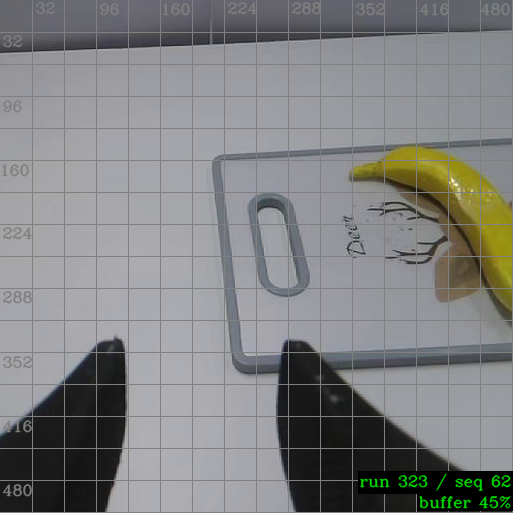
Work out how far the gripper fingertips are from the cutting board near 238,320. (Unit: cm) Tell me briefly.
The cutting board near 238,320 lies roughly 28.2 centimetres from the fingertips.
